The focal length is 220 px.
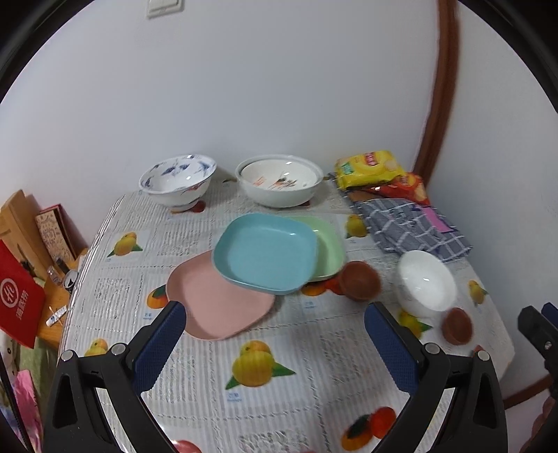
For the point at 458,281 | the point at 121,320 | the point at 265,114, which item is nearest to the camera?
the point at 121,320

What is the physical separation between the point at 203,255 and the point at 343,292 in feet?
0.73

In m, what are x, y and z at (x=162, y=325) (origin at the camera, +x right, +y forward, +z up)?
(-0.051, 0.082, -0.037)

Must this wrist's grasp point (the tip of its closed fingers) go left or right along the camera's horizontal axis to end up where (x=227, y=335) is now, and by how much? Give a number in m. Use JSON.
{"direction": "left", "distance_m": 0.063}

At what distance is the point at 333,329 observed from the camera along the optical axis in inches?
11.03

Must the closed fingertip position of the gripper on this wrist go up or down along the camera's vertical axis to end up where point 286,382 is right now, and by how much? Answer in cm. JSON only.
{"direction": "down", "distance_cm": 13.8}

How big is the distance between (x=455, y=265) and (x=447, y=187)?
32.9 centimetres

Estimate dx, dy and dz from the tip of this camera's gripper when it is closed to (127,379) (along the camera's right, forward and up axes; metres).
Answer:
(-0.049, -0.083, -0.011)

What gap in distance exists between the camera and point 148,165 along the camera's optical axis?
483 millimetres

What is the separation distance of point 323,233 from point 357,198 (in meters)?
0.18

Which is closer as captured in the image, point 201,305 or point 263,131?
point 201,305

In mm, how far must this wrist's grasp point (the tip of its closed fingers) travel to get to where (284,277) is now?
158

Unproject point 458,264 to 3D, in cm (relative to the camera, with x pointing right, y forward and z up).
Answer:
(43.8, 37.7, -5.2)

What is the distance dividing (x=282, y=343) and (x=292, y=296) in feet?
0.25

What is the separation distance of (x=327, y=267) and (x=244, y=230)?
153 millimetres

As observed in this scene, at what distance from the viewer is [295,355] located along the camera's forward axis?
25.2cm

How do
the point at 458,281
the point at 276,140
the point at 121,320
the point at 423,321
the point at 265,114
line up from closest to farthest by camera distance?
1. the point at 121,320
2. the point at 423,321
3. the point at 458,281
4. the point at 265,114
5. the point at 276,140

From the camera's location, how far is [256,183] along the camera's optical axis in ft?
1.70

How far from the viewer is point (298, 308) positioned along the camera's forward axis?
303 millimetres

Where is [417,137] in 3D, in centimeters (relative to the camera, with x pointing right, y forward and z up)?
(49.0, 56.1, 36.4)

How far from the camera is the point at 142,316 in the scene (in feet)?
0.88

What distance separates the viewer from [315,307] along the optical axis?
30.6 centimetres

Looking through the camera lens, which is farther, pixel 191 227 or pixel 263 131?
pixel 263 131

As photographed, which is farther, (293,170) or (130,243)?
(293,170)

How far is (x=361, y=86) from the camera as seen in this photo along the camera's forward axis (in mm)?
440

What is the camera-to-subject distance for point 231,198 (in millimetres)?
494

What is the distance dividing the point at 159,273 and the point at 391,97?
0.74 m
